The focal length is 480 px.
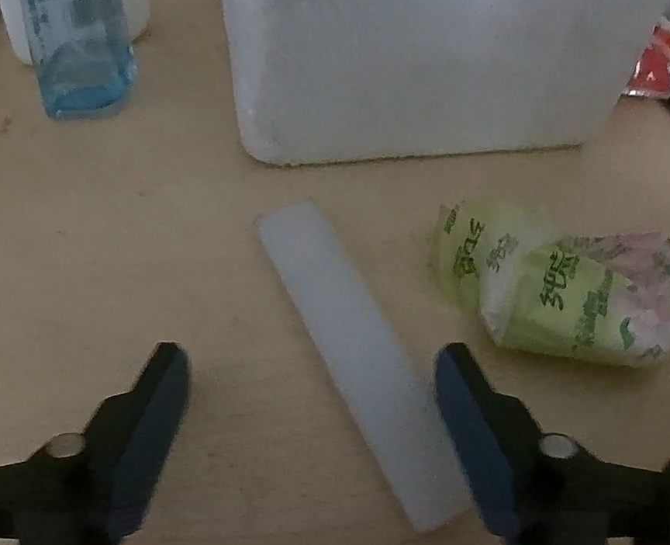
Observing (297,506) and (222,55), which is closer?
(297,506)

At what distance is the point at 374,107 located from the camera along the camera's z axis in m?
0.159

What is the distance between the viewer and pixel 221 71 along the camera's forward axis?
8.32 inches

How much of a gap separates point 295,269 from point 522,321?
7.0 cm

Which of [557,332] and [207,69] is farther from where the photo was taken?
[207,69]

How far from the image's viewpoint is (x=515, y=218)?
144 mm

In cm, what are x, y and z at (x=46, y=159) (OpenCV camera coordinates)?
(-12.0, -4.5, 16.8)

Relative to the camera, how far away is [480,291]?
143mm

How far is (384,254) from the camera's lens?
0.528 feet

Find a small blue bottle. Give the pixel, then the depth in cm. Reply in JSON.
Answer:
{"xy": [79, 29], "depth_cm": 15.2}

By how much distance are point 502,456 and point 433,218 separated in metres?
0.108

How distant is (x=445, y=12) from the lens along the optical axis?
0.130 metres

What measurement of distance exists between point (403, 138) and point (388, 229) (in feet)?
0.122

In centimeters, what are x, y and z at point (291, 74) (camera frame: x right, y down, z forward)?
(-1.3, -6.2, 14.0)

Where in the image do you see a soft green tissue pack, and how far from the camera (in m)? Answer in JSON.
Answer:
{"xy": [564, 293], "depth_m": 0.133}

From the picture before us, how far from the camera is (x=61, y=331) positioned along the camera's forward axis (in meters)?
0.130

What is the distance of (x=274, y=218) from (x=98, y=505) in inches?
4.39

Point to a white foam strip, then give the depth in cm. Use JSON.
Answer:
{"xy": [354, 355], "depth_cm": 13.1}

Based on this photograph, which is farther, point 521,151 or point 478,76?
point 521,151

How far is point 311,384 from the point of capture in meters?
0.133
